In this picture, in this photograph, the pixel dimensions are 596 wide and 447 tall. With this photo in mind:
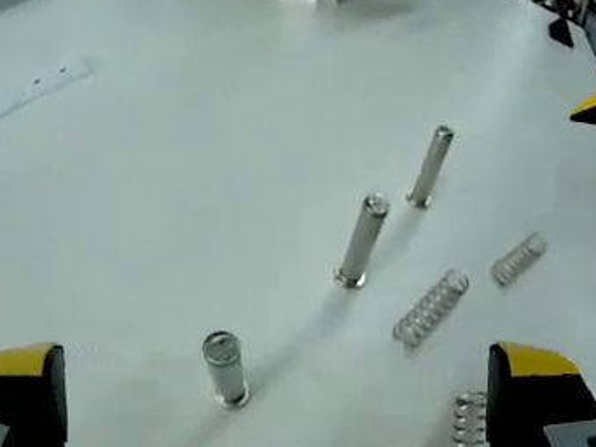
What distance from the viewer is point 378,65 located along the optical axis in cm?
39.4

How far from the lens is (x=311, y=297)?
0.189m

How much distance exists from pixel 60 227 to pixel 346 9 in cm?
55.9

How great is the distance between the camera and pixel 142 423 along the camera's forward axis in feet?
0.441

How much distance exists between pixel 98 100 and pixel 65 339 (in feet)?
0.781

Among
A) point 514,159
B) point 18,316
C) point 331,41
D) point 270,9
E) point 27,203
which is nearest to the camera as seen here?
point 18,316

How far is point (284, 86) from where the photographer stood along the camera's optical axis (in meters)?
0.334

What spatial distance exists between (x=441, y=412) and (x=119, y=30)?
0.552 m

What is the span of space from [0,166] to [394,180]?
0.309 meters

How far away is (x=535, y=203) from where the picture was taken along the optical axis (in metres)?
0.259

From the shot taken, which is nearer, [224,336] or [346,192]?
[224,336]

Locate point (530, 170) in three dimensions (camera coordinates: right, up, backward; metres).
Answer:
(0.214, 0.044, -0.289)

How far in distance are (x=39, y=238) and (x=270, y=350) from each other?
156 millimetres

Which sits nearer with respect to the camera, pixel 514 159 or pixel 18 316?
pixel 18 316

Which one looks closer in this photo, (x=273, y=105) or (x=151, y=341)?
(x=151, y=341)

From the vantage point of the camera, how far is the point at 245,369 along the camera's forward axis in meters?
0.160

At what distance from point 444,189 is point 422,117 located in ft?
0.321

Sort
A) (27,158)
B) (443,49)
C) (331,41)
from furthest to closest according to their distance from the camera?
(443,49), (331,41), (27,158)

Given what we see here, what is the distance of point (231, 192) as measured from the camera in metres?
0.234

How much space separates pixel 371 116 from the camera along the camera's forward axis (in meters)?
0.314

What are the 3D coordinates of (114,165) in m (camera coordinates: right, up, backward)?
(-0.131, 0.041, -0.240)

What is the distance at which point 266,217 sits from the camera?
22.3 centimetres

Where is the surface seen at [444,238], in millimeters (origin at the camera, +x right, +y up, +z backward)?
(95, -11, -225)
